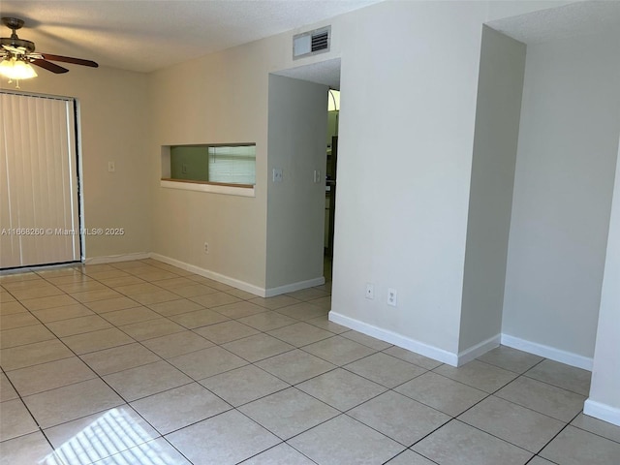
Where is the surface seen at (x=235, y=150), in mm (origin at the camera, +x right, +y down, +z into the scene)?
(-770, -851, 4578)

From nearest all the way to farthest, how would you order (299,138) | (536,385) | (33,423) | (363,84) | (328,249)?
1. (33,423)
2. (536,385)
3. (363,84)
4. (299,138)
5. (328,249)

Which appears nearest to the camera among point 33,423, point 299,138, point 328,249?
point 33,423

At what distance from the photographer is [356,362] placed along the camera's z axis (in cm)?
287

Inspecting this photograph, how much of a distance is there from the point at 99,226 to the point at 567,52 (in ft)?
16.8

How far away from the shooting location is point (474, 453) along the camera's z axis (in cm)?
196

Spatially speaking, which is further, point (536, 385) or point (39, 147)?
point (39, 147)

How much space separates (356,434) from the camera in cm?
208

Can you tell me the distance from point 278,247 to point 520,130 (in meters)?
2.30

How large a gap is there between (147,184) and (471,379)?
468 centimetres

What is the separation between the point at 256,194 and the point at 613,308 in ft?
9.69

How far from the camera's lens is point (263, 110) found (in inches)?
159

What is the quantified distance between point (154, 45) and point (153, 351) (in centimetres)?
293

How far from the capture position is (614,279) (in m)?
2.15

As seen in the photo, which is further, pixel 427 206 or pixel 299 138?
pixel 299 138

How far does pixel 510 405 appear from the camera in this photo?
93.8 inches

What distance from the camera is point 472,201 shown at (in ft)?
8.89

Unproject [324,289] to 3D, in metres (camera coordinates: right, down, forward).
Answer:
(0.15, 0.59, 4.56)

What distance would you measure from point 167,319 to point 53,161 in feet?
9.22

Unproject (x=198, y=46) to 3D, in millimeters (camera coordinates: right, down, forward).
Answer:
(-1081, -1802, 4258)

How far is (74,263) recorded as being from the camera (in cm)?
539

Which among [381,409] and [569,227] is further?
[569,227]

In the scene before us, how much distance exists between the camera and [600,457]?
1949 mm
